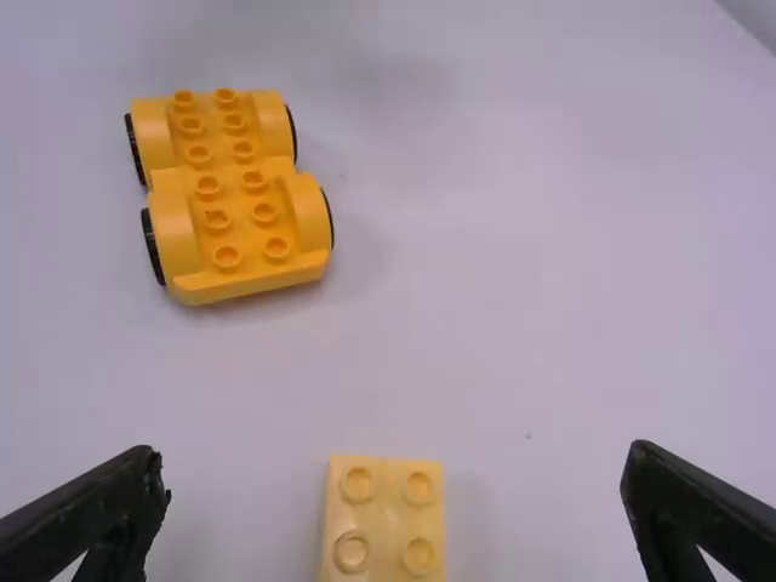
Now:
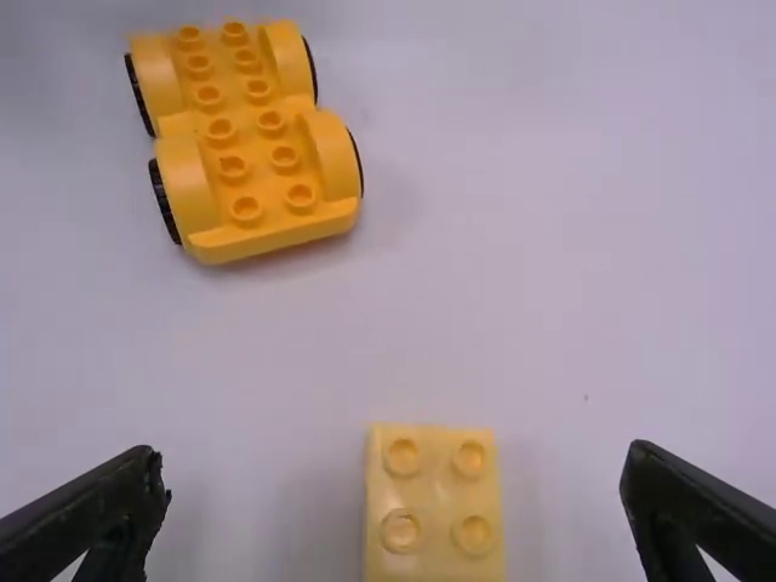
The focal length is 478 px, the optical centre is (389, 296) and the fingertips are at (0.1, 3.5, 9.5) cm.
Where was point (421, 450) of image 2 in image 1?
[374, 478]
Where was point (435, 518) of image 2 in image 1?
[384, 540]
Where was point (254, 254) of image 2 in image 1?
[232, 297]
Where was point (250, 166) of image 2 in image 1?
[232, 219]
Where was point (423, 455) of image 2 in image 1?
[376, 483]
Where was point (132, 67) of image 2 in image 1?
[131, 125]
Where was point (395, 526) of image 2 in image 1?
[347, 547]
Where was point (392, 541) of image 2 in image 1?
[343, 561]
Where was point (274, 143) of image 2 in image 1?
[255, 199]
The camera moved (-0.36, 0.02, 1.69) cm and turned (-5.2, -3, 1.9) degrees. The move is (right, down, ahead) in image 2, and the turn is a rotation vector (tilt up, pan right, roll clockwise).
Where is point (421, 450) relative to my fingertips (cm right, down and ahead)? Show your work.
In image 1: (374, 478)
Lens distortion: small
Corrected for the turn = (374, 478) rotated by (5.2, 3, -1.9) degrees = (404, 430)
Shift in y = 430 - 450 = -20 px
Pixels from centre = 430 - 296 = 134 px
Depth = (focal length * move down - pixels from centre * move ahead) / shift = (478 * 0.02 - 134 * 1.69) / (-20) = (9.56 - 226.46) / (-20) = -216.9 / (-20) = 10.8 cm
Right of the camera = (x - centre x) * depth / focal length = (421 - 389) * 10.8 / 478 = 0.7 cm
Down from the camera = (y - centre y) * depth / focal length = (450 - 296) * 10.8 / 478 = 3.5 cm
From the fingertips = (right, down, depth) - fingertips = (0.7, 3.5, 10.8) - (0.1, 3.5, 9.5) = (0.6, 0.0, 1.3) cm
If I closed now, would that point be between the fingertips? maybe
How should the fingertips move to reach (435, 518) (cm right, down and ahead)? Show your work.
In image 1: (384, 540)
Lens distortion: small
Corrected for the turn = (384, 540) rotated by (5.2, 3, -1.9) degrees = (416, 487)
Shift in y = 487 - 518 = -31 px
Pixels from centre = 487 - 296 = 191 px
Depth = (focal length * move down - pixels from centre * move ahead) / shift = (478 * 0.02 - 191 * 1.69) / (-31) = (9.56 - 322.79) / (-31) = -313.23 / (-31) = 10.1 cm
Right of the camera = (x - centre x) * depth / focal length = (435 - 389) * 10.1 / 478 = 1.0 cm
Down from the camera = (y - centre y) * depth / focal length = (518 - 296) * 10.1 / 478 = 4.7 cm
From the fingertips = (right, down, depth) - fingertips = (1.0, 4.7, 10.1) - (0.1, 3.5, 9.5) = (0.9, 1.2, 0.6) cm
If I closed now, would that point be between the fingertips? maybe
